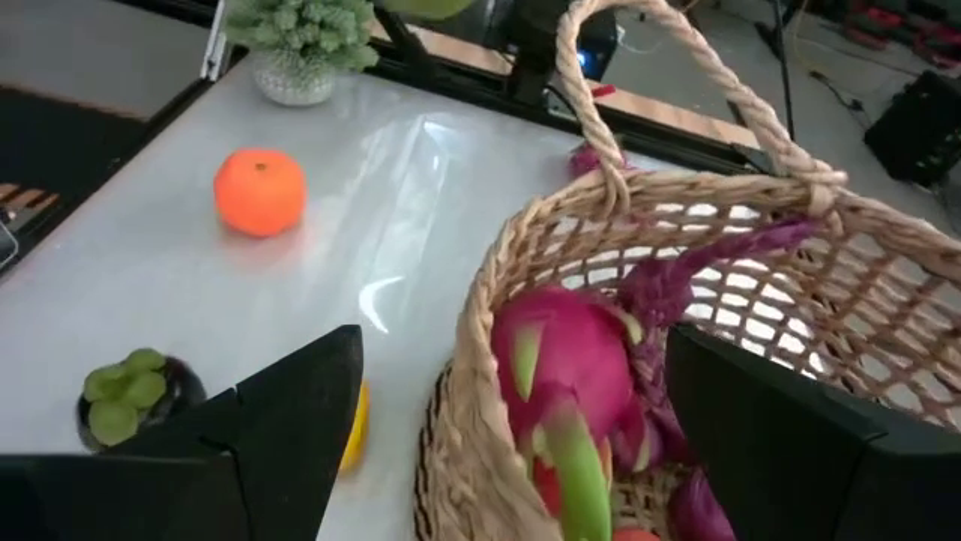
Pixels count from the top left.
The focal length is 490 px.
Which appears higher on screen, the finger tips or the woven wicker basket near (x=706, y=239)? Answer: The woven wicker basket near (x=706, y=239).
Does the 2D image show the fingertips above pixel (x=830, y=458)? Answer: Yes.
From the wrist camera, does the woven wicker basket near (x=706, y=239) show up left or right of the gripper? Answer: Right.
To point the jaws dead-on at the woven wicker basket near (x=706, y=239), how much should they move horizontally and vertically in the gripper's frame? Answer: Right: 4.9 inches; down: 1.2 inches.
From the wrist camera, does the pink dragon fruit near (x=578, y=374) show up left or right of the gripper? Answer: Right.
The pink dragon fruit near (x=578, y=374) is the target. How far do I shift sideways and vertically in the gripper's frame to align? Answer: Right: 1.6 inches; down: 3.2 inches.
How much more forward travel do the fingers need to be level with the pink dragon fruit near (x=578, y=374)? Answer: 4.6 inches.
